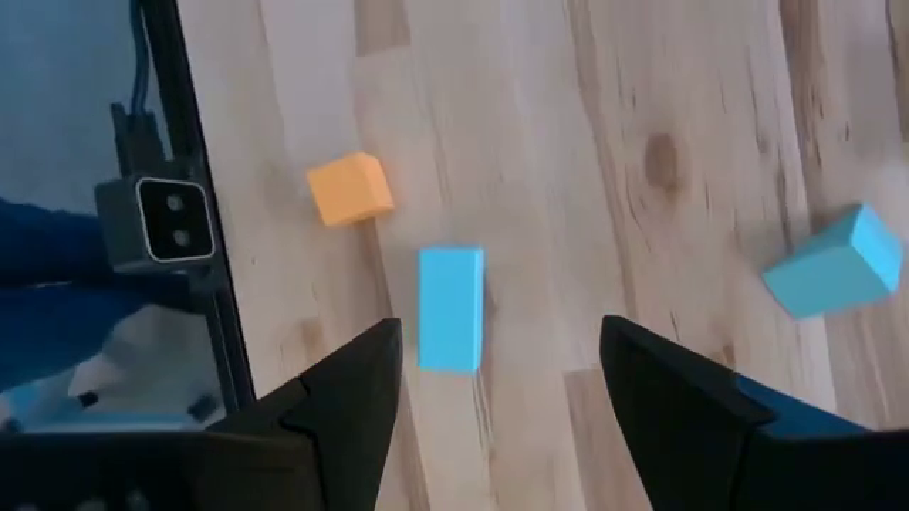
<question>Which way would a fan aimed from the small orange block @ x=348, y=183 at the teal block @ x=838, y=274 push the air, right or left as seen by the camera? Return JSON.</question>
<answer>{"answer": "right"}</answer>
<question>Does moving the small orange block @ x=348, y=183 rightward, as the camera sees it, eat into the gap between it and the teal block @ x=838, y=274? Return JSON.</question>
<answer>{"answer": "yes"}</answer>
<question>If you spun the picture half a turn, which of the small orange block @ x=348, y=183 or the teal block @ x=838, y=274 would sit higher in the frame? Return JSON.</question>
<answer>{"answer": "the teal block"}</answer>
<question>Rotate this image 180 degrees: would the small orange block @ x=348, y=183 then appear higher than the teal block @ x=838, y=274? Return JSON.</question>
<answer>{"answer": "no"}</answer>
